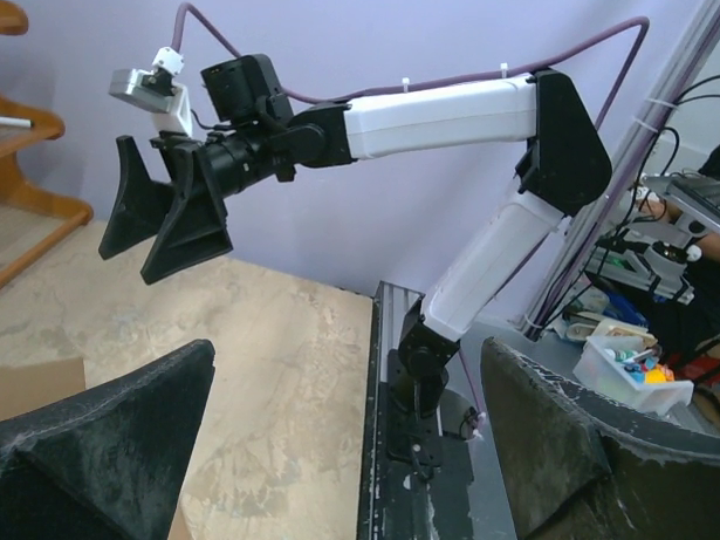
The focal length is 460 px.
The camera is separated from point [395, 508] by forty-nine centimetres.
The distance between the camera and point [630, 110] comes out to seventy centimetres.
Given point [219, 354] and point [125, 108], the farther one from the lens is point [125, 108].
The camera depth at point [287, 35] is sixty-eight centimetres.
The distance between the lens and point [664, 98] is sixty-six centimetres.
